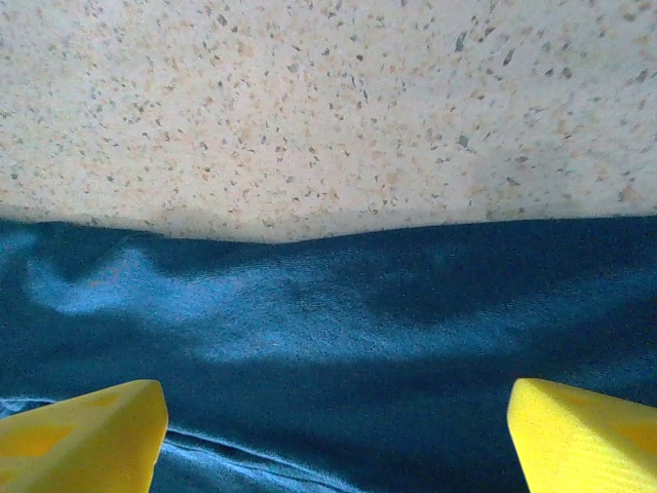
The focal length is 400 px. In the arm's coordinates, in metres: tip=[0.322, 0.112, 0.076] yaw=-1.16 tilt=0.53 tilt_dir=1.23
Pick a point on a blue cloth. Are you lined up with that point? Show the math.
Blue cloth: at (339, 339)
Where the gripper would land: (398, 328)
Gap right in the image ≈ -0.024 m
Gap up in the image ≈ -0.007 m
Image right, in the arm's axes = (cos(yaw), sin(yaw)) = (cos(-1.16), sin(-1.16)) = (0.399, -0.917)
Image up, in the arm's axes = (-sin(yaw), cos(yaw)) = (0.917, 0.399)
Move = gap right × image right + gap up × image up = -0.024 × (0.399, -0.917) + (-0.007) × (0.917, 0.399) = (-0.016, 0.019) m
Goal = tip + move = (0.322, 0.112) + (-0.016, 0.019) = (0.306, 0.131) m
Distance to move = √((-0.016)² + 0.019²) = 0.025 m
Lined up (within 0.02 m)? 0.025 ≥ 0.02, so no
